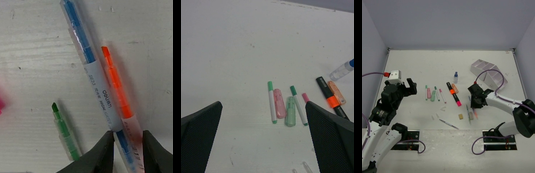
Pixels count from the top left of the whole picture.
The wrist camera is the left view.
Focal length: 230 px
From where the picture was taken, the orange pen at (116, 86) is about 5.4 inches away.
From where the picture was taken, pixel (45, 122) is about 6.6 inches away.
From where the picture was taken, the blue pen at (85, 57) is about 5.2 inches away.
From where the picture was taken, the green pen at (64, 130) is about 6.3 inches away.
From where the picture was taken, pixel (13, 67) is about 6.0 inches away.
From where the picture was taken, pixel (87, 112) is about 6.1 inches away.
